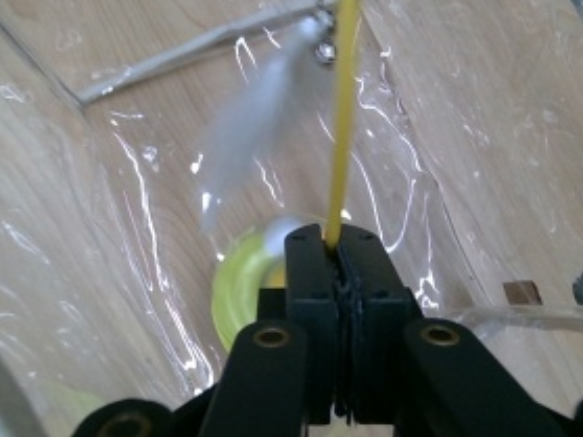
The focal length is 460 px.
Prompt: Give a pixel on the white feather, and its distance along the optical axis in cm. Answer in JSON.
Response: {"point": [253, 116], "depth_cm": 29.4}

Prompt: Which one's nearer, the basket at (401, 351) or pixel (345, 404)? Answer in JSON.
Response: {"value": null}

Prompt: Find the real distance, not the image one, between pixel (515, 302) and pixel (421, 84). I need it in cm. Answer in JSON.
Response: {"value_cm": 15.4}

